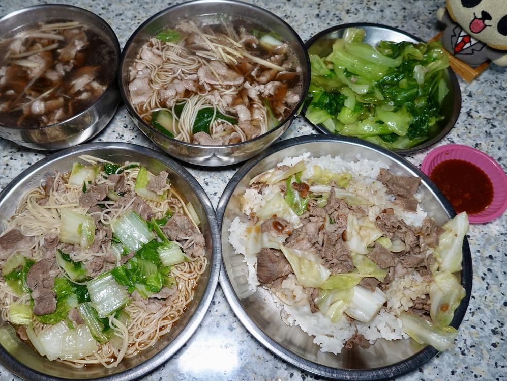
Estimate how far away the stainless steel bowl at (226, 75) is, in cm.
42.1
